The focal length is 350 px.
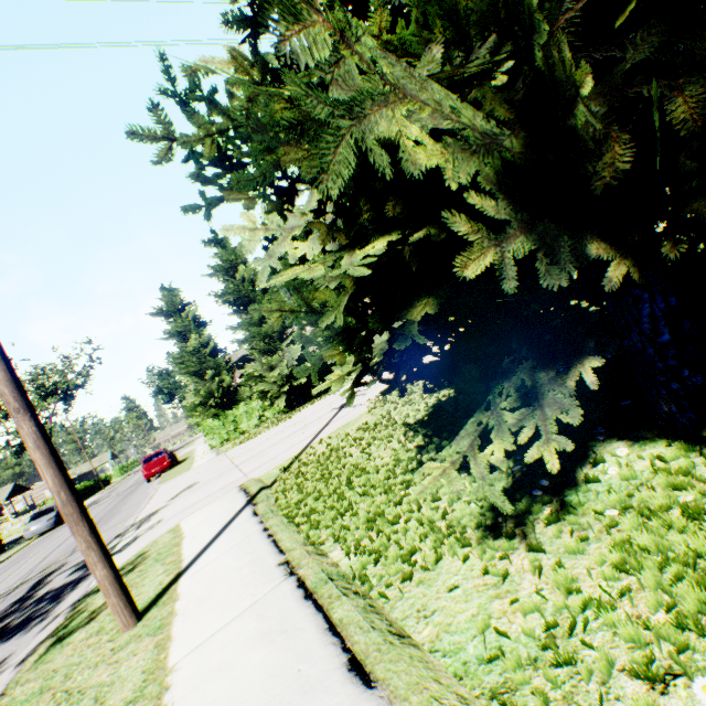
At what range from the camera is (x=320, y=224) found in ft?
8.32

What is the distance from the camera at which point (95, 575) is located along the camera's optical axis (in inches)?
151

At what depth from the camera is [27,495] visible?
7106 cm

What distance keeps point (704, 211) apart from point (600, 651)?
6.32 ft

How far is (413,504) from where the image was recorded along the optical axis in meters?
3.68

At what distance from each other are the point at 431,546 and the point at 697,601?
1.62 metres

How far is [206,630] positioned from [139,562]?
4.09 meters

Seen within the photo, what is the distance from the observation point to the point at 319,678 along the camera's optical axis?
81.2 inches

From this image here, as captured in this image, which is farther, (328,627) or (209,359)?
(209,359)

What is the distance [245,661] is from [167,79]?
3859mm

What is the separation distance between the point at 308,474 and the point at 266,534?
2105 millimetres

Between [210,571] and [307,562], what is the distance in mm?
1723

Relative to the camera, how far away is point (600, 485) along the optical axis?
2.60m

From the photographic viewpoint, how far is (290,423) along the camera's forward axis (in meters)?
16.4

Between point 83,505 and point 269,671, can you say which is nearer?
point 269,671

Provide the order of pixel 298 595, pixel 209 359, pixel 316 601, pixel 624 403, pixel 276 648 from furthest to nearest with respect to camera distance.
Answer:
pixel 209 359
pixel 624 403
pixel 298 595
pixel 316 601
pixel 276 648

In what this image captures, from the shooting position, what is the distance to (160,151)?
2312 mm

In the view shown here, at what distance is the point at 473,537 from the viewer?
8.98 feet

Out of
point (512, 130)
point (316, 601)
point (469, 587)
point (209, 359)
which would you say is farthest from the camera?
point (209, 359)

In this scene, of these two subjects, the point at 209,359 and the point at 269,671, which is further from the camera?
the point at 209,359

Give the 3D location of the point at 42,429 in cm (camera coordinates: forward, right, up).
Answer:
(391, -344, -85)

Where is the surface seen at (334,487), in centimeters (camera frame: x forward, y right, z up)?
(505, -26, -192)

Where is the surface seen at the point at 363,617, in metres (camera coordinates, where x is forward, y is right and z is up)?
(2.35, 0.07, -1.76)
